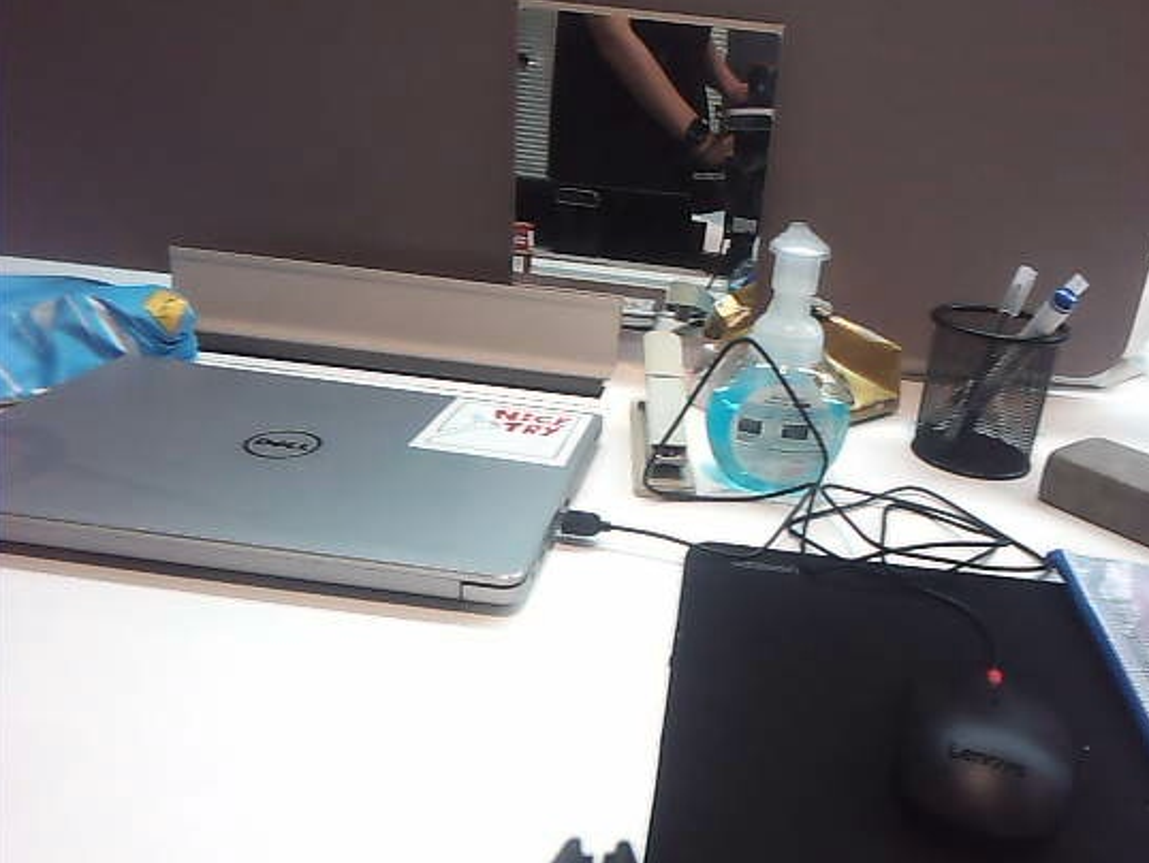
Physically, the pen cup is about 11.6 cm in length.
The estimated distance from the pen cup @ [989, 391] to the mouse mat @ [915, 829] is 38.6 cm.
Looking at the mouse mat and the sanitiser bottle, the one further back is the sanitiser bottle.
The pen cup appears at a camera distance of 65.8 cm.
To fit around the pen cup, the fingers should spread 8.0 cm.
